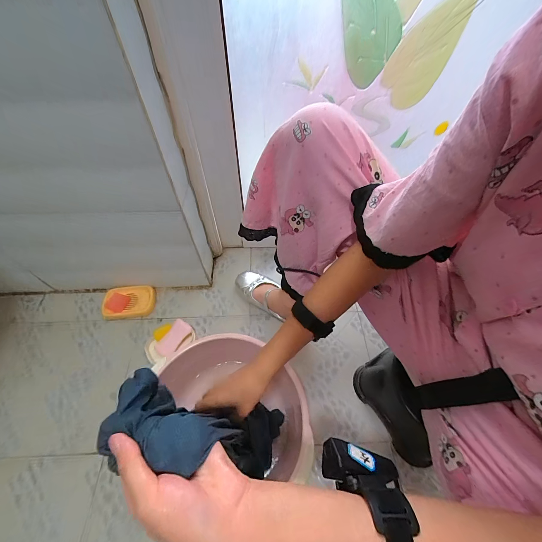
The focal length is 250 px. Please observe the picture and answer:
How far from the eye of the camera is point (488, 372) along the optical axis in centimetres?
26.9

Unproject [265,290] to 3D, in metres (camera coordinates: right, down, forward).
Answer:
(-0.014, 0.053, 0.680)

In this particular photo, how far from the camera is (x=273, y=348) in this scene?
369mm

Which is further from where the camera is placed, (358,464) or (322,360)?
(322,360)

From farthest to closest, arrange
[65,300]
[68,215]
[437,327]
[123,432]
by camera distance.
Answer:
[65,300]
[68,215]
[437,327]
[123,432]

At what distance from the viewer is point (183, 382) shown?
565 millimetres

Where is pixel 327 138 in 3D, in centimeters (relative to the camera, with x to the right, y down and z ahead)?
(7.3, -16.9, 32.1)

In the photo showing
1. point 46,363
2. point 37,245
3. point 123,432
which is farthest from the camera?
point 46,363

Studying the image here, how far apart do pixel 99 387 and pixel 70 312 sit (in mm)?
237

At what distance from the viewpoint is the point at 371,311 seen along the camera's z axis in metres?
0.423

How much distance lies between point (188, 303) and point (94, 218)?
0.307 m

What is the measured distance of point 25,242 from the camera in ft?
1.822

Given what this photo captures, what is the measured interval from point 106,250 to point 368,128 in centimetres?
63.7

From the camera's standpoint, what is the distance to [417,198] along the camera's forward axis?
257 millimetres

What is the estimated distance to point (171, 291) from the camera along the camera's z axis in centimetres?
73.2

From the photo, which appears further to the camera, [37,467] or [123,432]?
[37,467]

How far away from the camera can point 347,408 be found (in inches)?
21.95

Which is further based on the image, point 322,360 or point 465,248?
point 322,360

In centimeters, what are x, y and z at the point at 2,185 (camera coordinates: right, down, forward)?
(-46.8, -14.9, 43.9)

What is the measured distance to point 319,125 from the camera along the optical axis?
31.7 cm

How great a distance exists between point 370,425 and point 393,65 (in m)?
0.676

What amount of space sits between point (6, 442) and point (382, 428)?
79.1cm

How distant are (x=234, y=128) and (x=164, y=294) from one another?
1.586ft
